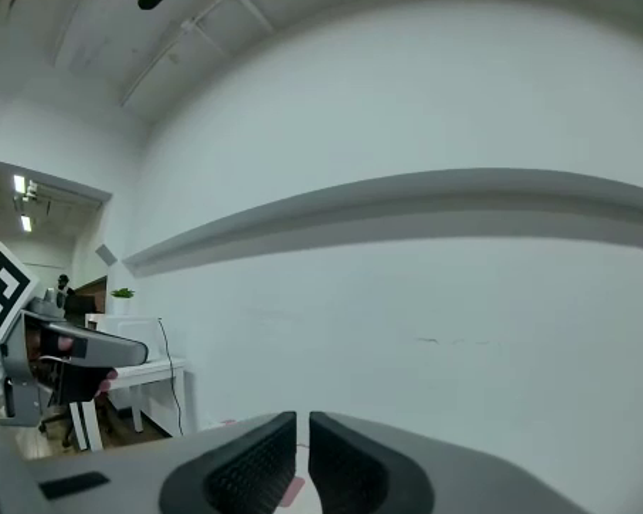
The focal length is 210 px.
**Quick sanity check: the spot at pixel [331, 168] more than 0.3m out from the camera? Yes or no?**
yes

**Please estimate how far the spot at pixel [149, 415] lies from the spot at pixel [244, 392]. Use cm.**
125.4cm

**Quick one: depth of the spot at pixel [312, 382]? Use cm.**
73.3cm

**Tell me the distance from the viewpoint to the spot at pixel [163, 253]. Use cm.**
138.5cm

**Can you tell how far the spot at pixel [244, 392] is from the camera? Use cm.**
84.4cm

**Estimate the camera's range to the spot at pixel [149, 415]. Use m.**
1.131m

